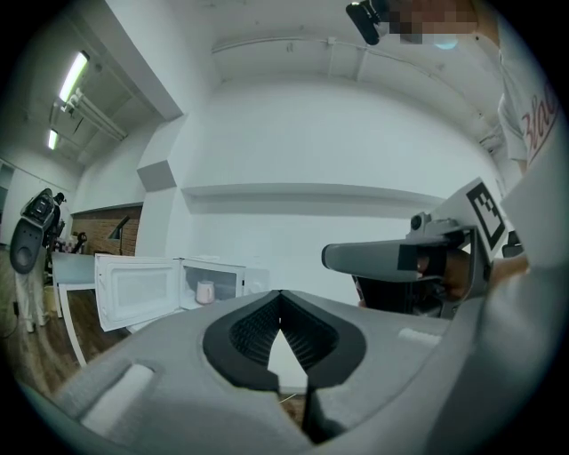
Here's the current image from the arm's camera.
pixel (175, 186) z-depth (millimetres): 805
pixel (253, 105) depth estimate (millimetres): 974
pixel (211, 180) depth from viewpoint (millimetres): 821
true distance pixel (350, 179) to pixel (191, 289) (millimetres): 1092
